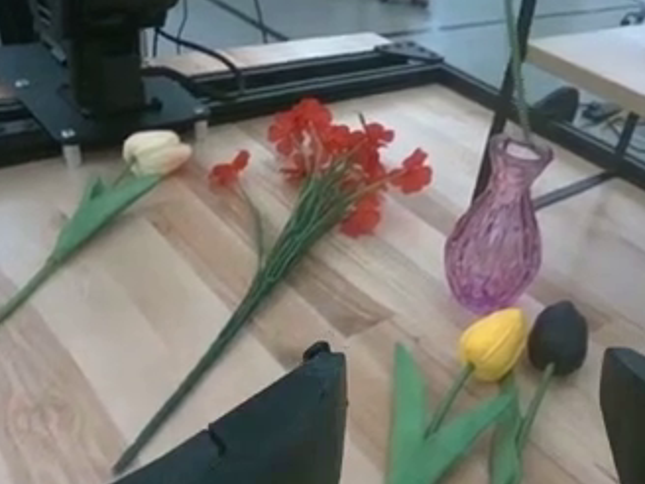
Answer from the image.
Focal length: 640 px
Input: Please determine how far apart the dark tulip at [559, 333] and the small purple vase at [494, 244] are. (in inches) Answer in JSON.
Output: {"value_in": 2.6}
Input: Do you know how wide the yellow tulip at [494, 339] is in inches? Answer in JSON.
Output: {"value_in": 1.7}
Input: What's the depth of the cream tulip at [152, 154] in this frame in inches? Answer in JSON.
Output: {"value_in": 18.8}
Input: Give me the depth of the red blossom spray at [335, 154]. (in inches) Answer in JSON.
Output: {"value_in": 20.0}
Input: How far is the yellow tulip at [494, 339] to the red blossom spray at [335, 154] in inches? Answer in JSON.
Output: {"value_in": 8.9}
